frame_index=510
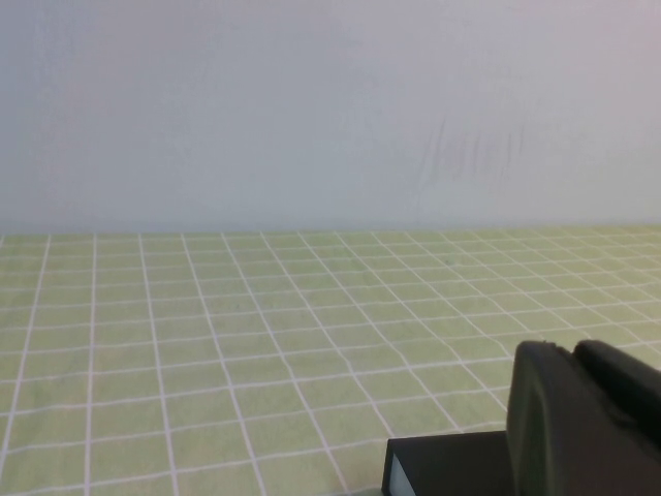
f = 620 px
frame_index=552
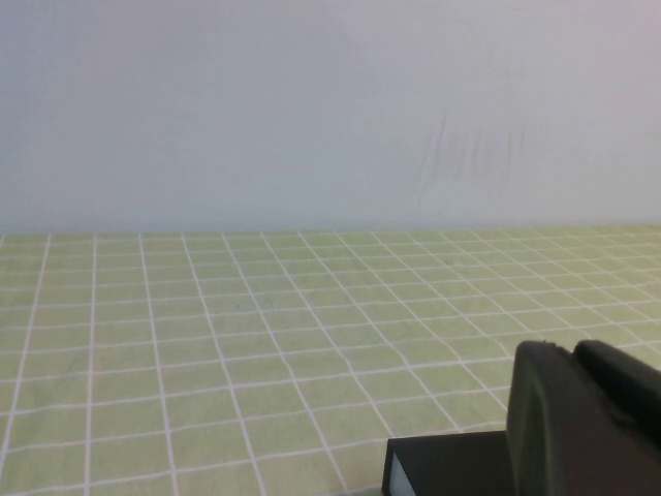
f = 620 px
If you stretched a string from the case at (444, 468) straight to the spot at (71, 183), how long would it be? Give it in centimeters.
54.8
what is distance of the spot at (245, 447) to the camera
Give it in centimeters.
40.6
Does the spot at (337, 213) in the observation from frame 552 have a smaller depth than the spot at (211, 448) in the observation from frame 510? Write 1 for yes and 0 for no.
0
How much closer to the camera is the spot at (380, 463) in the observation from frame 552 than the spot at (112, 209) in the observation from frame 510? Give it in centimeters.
33.3
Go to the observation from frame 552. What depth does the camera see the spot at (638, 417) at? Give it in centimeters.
8.9
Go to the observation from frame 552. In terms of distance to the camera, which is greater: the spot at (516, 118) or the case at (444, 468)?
spot at (516, 118)
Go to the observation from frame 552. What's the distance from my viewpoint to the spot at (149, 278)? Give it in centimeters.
64.2
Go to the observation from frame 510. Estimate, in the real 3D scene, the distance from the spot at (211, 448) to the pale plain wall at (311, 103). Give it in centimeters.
46.0
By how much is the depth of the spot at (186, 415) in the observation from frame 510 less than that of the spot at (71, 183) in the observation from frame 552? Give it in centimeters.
27.7
